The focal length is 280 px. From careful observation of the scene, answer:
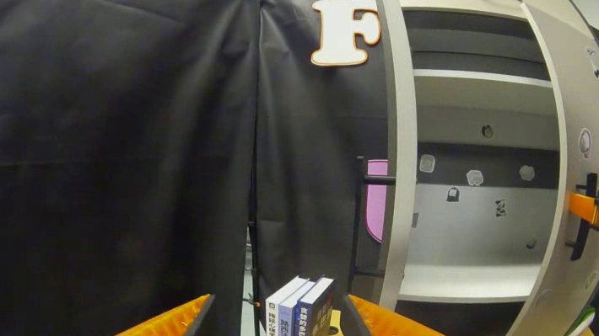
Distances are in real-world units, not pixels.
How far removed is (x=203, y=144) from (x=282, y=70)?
381 millimetres

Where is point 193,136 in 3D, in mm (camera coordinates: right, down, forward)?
(-248, -88, 597)

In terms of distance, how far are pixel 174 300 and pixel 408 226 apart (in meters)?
0.625

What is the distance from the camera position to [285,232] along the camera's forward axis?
2.637ft

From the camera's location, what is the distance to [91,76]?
35.1 cm

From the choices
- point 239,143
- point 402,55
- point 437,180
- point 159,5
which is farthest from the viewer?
point 239,143

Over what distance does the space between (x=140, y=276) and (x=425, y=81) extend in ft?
2.469

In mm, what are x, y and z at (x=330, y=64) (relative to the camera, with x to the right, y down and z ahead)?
(97, -358, 763)

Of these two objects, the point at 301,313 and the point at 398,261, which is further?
the point at 301,313

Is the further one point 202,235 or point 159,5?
point 202,235

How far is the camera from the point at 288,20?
0.811 m

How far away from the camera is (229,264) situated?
0.712m

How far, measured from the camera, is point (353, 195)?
2.499 ft

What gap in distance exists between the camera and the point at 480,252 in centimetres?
56.6

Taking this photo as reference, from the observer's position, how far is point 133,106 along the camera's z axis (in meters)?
0.448

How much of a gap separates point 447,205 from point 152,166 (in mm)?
704

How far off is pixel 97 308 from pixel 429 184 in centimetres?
83.6

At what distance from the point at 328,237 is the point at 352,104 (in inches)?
17.80

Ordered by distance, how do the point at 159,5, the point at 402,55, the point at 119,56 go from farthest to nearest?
the point at 159,5
the point at 119,56
the point at 402,55

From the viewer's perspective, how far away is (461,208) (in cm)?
59.7

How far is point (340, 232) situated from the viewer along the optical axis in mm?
774

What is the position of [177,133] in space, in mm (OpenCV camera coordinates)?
(-268, -90, 550)
